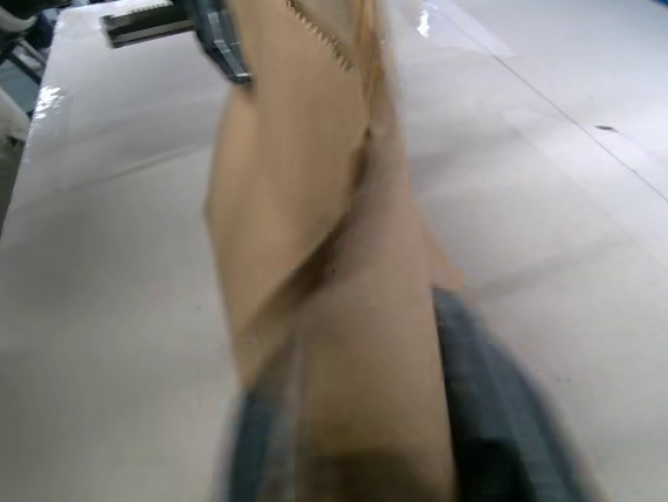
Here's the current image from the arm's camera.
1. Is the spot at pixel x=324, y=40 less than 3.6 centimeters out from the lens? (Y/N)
N
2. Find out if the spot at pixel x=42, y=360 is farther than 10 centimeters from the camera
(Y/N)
Y
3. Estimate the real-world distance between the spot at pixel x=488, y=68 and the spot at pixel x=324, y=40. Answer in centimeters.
approx 31.4 centimeters
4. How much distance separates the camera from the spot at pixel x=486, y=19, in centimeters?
38.7 centimeters from the camera.
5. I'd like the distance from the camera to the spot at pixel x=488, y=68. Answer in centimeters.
Its depth is about 33.8 centimeters.
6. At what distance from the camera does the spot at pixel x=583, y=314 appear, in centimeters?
20.7 centimeters or so.
